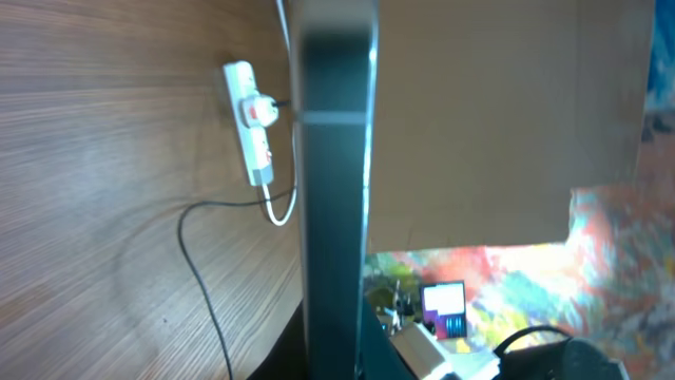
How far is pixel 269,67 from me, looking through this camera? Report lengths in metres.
0.687 m.
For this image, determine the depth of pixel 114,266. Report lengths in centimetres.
Its depth is about 32.5 cm.
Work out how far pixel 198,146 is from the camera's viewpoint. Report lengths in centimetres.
Maybe 45.9 cm.
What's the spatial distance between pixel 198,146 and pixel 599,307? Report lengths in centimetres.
~303.3 cm
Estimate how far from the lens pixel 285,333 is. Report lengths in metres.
0.070 m.
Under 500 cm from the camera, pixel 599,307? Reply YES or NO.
YES.
